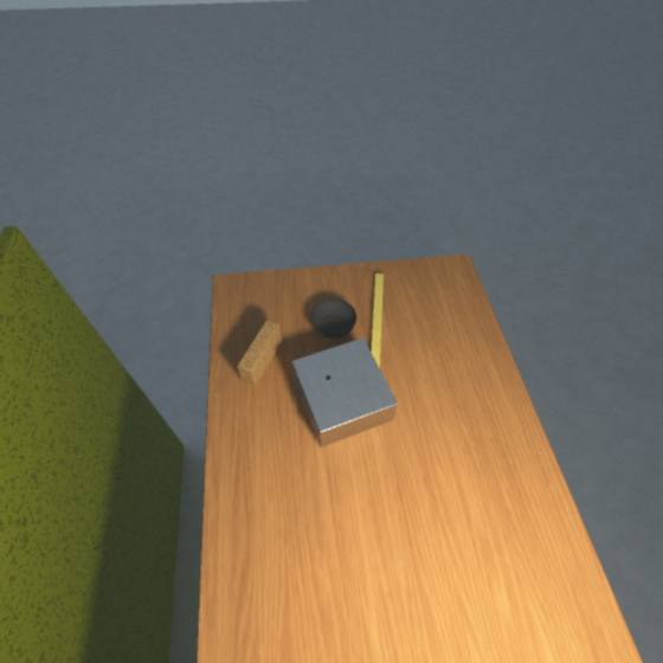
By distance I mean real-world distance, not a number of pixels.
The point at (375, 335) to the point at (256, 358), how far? 8.5 inches.
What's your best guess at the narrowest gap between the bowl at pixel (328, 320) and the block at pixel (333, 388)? 1.6 inches.
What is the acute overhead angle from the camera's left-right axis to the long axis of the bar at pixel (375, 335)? 84°.
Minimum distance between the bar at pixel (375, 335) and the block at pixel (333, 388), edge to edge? 0.3 inches.
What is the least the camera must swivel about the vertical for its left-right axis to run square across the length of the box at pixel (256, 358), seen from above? 22°.
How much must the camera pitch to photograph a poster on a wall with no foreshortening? 55°.
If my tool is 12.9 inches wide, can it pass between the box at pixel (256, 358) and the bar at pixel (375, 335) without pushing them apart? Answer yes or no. No.
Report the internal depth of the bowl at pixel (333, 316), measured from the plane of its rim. 0.9 inches.
